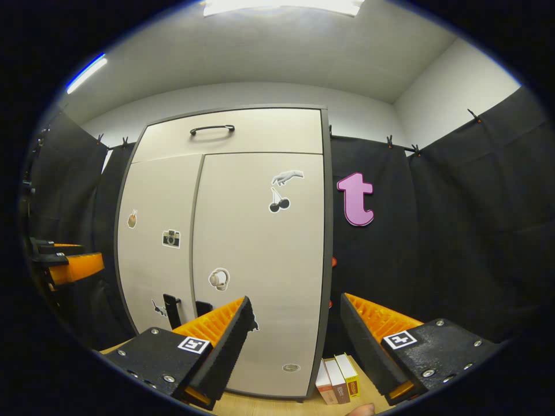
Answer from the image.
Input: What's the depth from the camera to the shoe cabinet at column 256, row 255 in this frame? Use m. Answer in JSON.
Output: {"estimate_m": 0.326}
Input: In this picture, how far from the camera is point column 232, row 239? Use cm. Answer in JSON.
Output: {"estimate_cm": 33.3}
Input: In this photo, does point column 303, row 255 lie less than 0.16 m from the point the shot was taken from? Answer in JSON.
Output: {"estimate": false}
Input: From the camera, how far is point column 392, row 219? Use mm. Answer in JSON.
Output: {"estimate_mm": 799}
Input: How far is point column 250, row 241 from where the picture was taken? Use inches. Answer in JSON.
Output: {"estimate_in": 13.0}
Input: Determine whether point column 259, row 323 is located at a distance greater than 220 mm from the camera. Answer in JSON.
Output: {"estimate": true}
